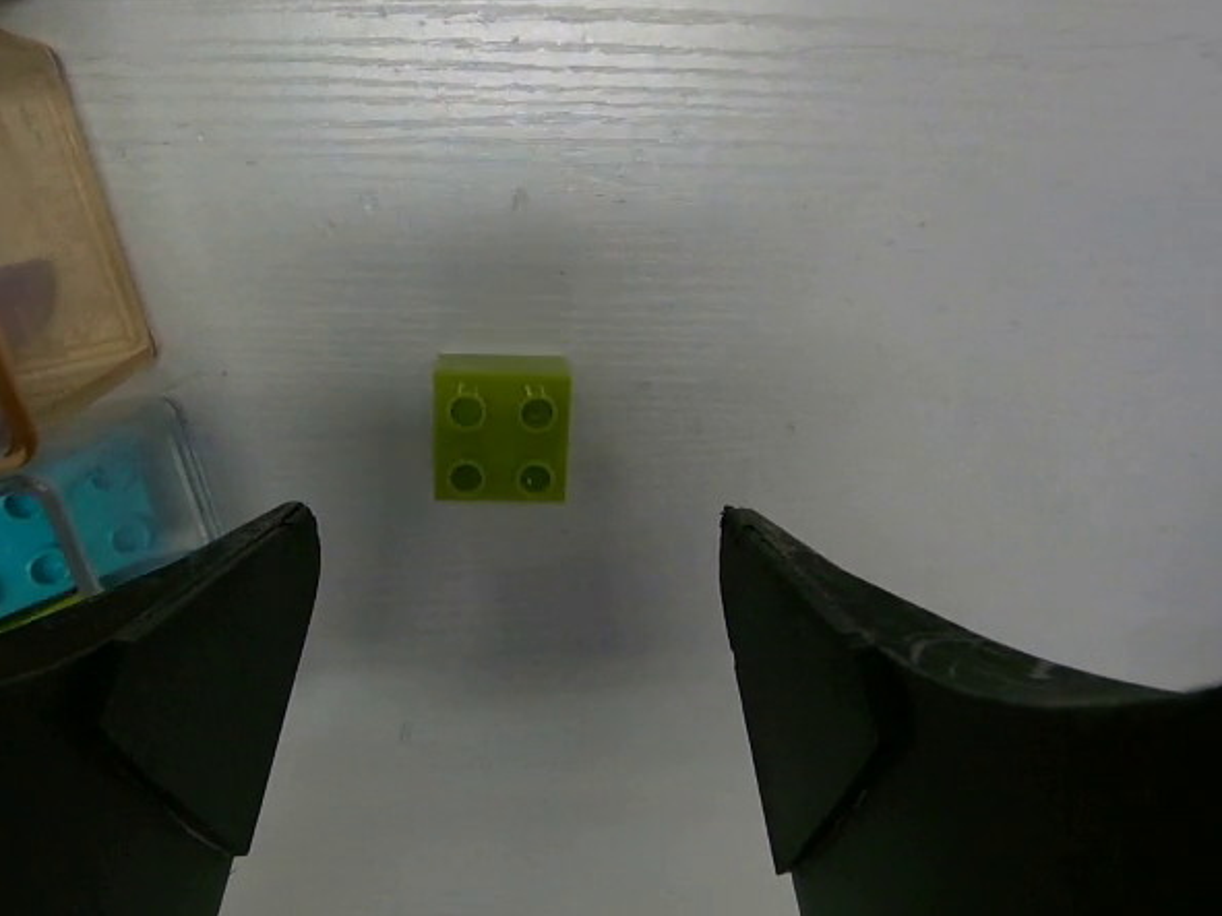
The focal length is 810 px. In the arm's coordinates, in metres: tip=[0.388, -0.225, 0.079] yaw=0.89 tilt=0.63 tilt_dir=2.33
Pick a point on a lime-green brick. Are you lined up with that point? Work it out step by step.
Lime-green brick: pixel (503, 406)
Where the gripper would land if lowered vertically: (506, 458)
Offset right in the image ~ -0.001 m
Offset up in the image ~ 0.012 m
Image right, in the arm's axes = (cos(yaw), sin(yaw)) = (cos(0.89), sin(0.89)) = (0.629, 0.777)
Image up, in the arm's axes = (-sin(yaw), cos(yaw)) = (-0.777, 0.629)
Move = offset right * image right + offset up * image up = -0.001 * (0.629, 0.777) + 0.012 * (-0.777, 0.629) = (-0.010, 0.007) m
Goal = tip + move = (0.388, -0.225) + (-0.010, 0.007) = (0.378, -0.218) m
Distance to move = sqrt((-0.010)**2 + 0.007**2) = 0.012 m
Lined up (within 0.02 m)? 0.012 < 0.02, so yes
